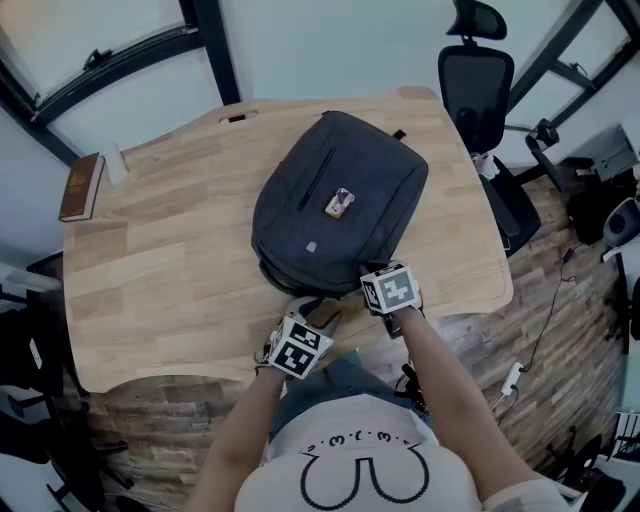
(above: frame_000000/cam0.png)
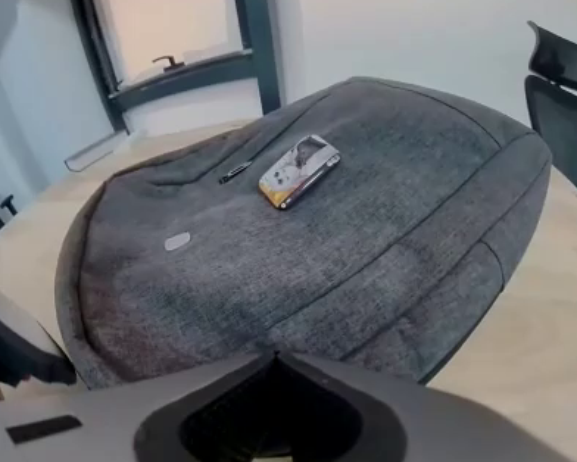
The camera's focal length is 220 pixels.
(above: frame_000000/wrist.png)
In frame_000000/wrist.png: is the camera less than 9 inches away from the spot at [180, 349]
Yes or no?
yes

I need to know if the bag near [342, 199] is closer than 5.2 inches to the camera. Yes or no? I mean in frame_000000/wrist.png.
no

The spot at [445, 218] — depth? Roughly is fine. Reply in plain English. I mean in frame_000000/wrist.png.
Looks like 5 inches.

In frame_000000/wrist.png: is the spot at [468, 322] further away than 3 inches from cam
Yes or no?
yes

